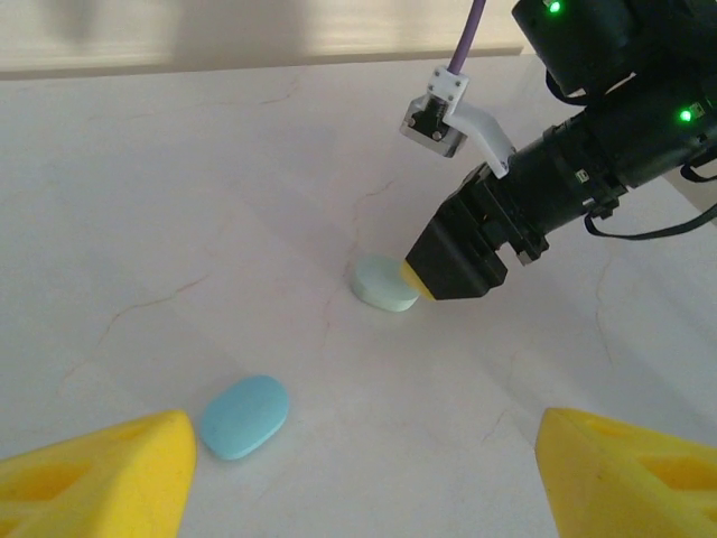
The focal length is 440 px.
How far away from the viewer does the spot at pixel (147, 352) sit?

31.4 centimeters

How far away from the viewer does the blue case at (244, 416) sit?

28.1 centimeters

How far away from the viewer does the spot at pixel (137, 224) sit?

37.1 centimeters

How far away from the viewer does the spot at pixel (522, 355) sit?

38.8 centimeters

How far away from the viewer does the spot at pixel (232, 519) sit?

26.9 centimeters

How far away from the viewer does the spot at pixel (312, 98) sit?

52.9 centimeters

